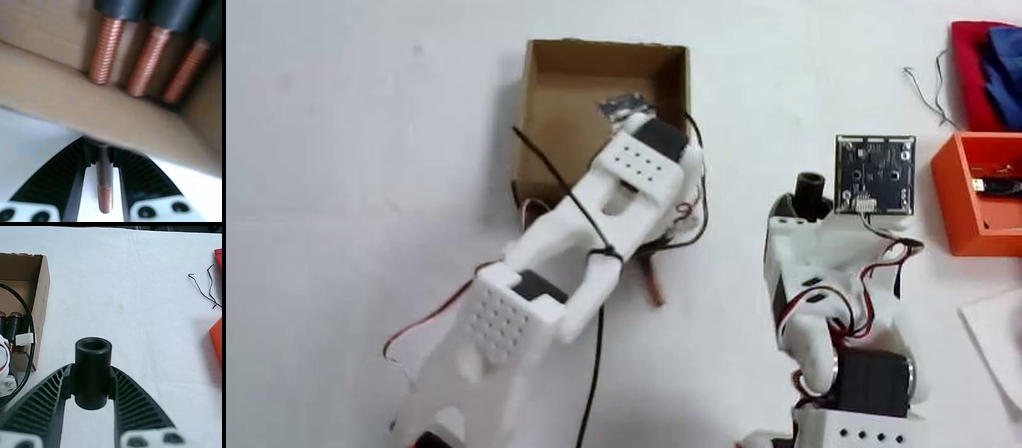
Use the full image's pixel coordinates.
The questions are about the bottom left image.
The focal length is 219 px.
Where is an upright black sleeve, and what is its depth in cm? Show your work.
Location: (93, 359)
Edge pixels: (74, 372), (110, 374)
Apparent span = sqrt((110 - 74)**2 + (374 - 372)**2) = 36 px
True span ~ 2.2 cm
Depth = focal length * true span / apparent span = 219 * 2.2 / 36 = 13.4 cm
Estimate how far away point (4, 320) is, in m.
0.30
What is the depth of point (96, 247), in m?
0.42
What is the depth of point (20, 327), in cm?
29.2
